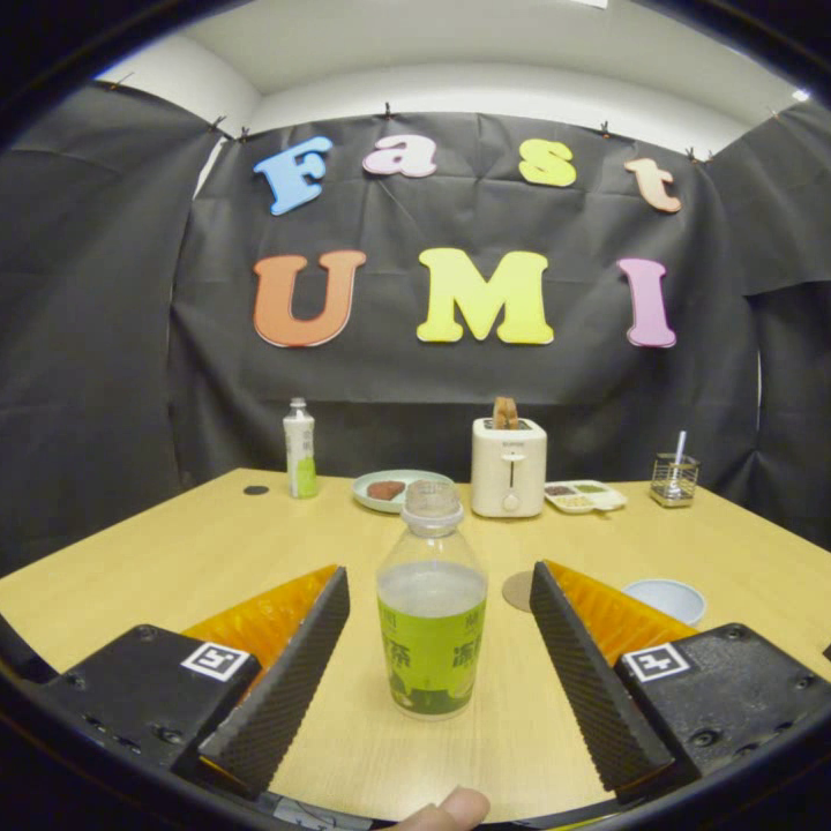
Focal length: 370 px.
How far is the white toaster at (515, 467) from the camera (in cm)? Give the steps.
Physical size: about 12.1 cm
Edge pixels: (472, 467), (545, 468)
Size in pixels = sqrt((545 - 472)^2 + (468 - 467)^2) = 73 px
Distance = focal length * physical size / size in pixels = 370 * 12.1 / 73 = 61.3 cm
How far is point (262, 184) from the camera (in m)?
0.823
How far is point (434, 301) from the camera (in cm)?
88.8
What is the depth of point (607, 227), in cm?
88.5
